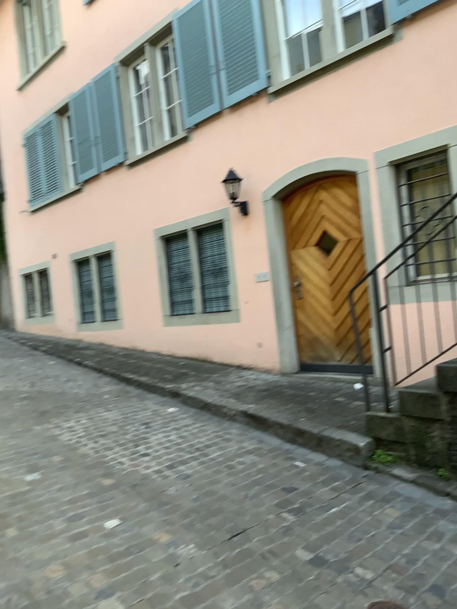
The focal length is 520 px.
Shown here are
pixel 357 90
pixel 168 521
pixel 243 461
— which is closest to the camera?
pixel 168 521

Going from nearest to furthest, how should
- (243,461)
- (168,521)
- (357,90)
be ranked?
(168,521) < (243,461) < (357,90)

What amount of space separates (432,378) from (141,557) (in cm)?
217

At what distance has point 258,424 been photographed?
14.4ft

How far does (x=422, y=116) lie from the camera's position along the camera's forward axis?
440 cm

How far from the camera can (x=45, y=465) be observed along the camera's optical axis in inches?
144

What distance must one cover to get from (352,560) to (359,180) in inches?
137

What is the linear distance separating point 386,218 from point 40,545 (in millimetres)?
3769

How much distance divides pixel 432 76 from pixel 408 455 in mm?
3075

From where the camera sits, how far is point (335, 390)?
4791mm

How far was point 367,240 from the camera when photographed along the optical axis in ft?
16.1

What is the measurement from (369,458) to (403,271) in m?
1.69

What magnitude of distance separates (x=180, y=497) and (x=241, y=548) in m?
0.67

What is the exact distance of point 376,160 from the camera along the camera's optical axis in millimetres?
4712

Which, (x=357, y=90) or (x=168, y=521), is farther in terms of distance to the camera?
(x=357, y=90)

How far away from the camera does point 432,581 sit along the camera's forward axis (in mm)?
2367

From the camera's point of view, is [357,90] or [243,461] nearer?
[243,461]

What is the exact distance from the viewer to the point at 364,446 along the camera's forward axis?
368 cm

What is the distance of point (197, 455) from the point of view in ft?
12.6

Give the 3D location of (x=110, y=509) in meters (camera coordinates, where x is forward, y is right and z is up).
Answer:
(3.04, -0.69, -1.20)

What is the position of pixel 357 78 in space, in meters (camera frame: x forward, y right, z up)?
(4.85, 1.21, 2.12)

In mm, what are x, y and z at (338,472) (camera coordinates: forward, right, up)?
(3514, 741, -1141)

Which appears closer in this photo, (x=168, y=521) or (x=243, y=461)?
(x=168, y=521)
